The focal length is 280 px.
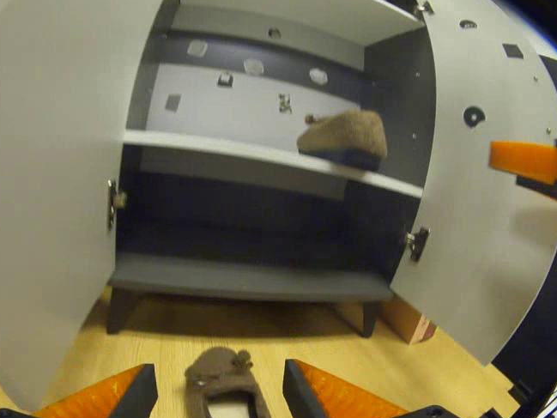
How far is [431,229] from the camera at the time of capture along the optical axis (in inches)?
17.40

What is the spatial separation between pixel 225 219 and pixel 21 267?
0.548 meters

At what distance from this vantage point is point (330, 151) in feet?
1.383

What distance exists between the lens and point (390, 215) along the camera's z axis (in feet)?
1.822

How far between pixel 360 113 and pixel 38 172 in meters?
0.408

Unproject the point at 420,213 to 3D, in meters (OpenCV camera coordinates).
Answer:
(0.270, 0.000, 0.469)

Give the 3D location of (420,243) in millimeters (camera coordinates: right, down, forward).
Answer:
(267, 61, 459)

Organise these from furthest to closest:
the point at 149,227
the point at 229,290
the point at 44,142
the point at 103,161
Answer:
the point at 149,227 → the point at 229,290 → the point at 103,161 → the point at 44,142

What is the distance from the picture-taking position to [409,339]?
51.2 centimetres

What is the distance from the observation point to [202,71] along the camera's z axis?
1.913ft

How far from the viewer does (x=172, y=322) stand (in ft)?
1.378

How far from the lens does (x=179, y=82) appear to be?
0.575 metres

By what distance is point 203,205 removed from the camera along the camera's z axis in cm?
63.5

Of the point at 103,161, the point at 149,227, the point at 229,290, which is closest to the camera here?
the point at 103,161

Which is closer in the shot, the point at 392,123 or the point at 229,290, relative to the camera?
the point at 229,290

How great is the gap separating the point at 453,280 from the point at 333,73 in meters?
0.638

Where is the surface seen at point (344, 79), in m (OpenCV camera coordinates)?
(0.206, -0.419, 0.694)

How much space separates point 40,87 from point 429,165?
55.2 cm

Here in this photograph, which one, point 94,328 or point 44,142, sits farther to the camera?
point 94,328

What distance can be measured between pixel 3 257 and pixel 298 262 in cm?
48.5

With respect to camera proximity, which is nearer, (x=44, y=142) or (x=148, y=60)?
(x=44, y=142)

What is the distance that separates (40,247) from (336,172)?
0.389 metres

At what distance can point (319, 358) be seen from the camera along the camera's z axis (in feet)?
1.376
